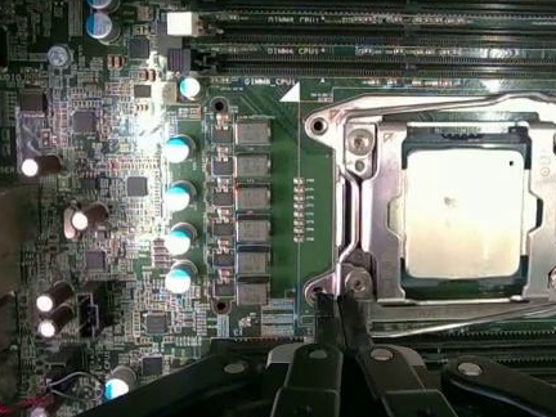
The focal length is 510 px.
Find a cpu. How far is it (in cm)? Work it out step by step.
Location: (469, 211)
Edges: (465, 148), (465, 278)
Apparent size = 278 - 148 = 130 px
Physical size ≈ 4.3 cm
Depth = focal length × physical size / apparent size = 510 × 4.3 / 130 = 16.9 cm
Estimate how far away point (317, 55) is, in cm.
16.6
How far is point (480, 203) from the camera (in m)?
0.166
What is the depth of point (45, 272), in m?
0.168
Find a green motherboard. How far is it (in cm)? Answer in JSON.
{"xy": [97, 149], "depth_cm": 16.6}
